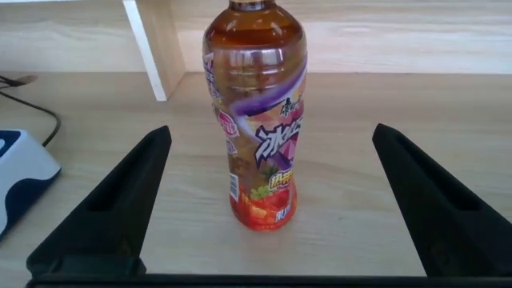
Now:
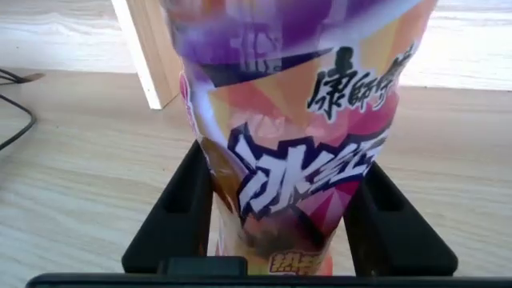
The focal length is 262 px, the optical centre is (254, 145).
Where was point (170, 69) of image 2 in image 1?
[169, 68]
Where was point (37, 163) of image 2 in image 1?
[81, 150]
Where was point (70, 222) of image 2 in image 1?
hidden
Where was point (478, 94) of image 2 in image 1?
[388, 75]
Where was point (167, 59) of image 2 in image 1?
[167, 61]
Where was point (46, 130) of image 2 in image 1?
[73, 125]
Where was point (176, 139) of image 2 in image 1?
[188, 122]
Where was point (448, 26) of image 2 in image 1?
[366, 32]
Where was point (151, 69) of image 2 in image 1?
[158, 70]
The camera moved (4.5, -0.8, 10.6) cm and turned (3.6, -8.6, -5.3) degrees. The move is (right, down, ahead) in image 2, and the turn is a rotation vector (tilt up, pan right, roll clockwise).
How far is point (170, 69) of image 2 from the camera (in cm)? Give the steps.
In image 1: (169, 68)
Lens distortion: small
Corrected for the turn = (169, 68) rotated by (-3.6, 8.6, 5.3) degrees = (218, 83)
Parallax in x = 218 - 170 = 48 px
Pixels from centre = 218 - 254 = -36 px
Depth = (focal length * move right - pixels from centre * move ahead) / parallax = (262 * 4.5 - (-36) * 10.6) / 48 = (1179 - (-381.6)) / 48 = 1560.6 / 48 = 32.5 cm
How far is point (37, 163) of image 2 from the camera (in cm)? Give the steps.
In image 1: (81, 150)
Lens distortion: small
Corrected for the turn = (81, 150) rotated by (-3.6, 8.6, 5.3) degrees = (132, 152)
Parallax in x = 132 - 37 = 95 px
Pixels from centre = 132 - 254 = -122 px
Depth = (focal length * move right - pixels from centre * move ahead) / parallax = (262 * 4.5 - (-122) * 10.6) / 95 = (1179 - (-1293.2)) / 95 = 2472.2 / 95 = 26.0 cm
